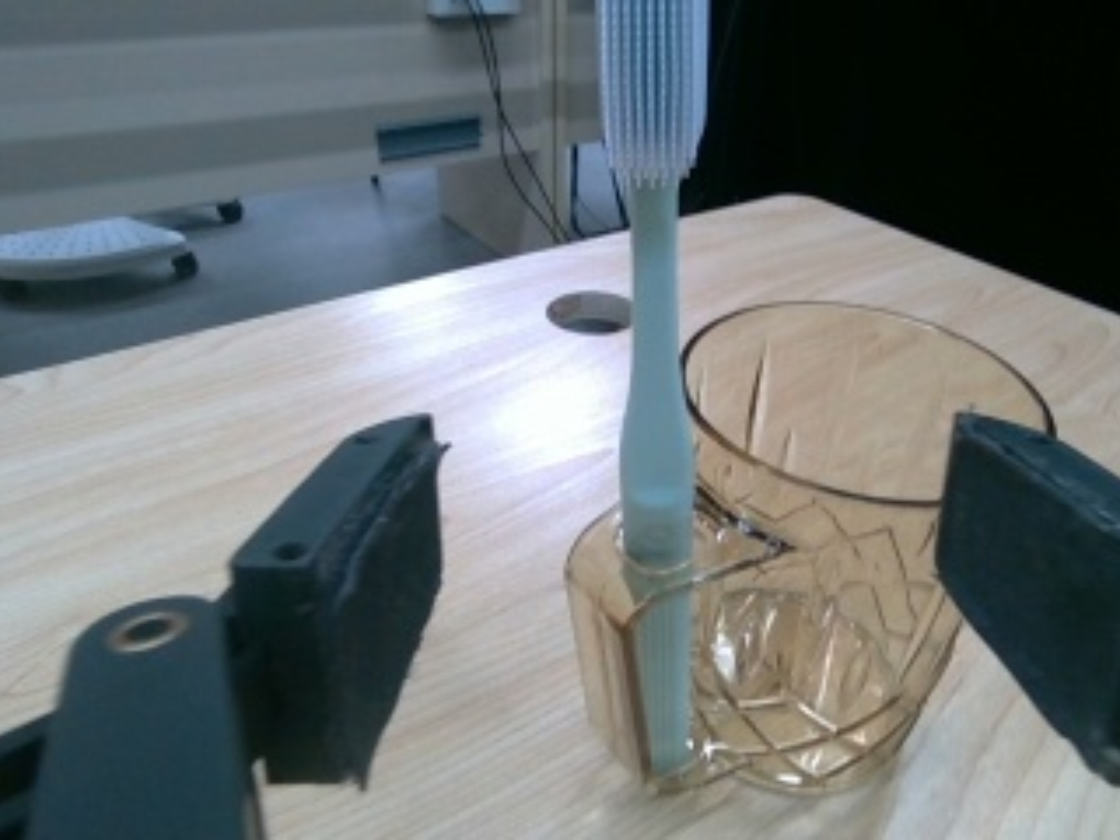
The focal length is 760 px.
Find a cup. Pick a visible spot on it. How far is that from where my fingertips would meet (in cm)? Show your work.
Where the fingertips would meet: at (674, 470), depth ≈ 11.4 cm
Cup: at (834, 386), depth ≈ 19.9 cm
Ahead = object depth − fingertip depth = 19.9 − 11.4 = 8.5 cm
Right of the fingertips ≈ 4.9 cm
Down from the fingertips ≈ -1.6 cm
Straight-line distance = √(ahead² + right² + down²) = √(8.5² + 4.9² + (-1.6)²) = 9.9 cm
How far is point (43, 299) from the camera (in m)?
1.723
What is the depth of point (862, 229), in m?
0.523
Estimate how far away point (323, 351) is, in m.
0.361
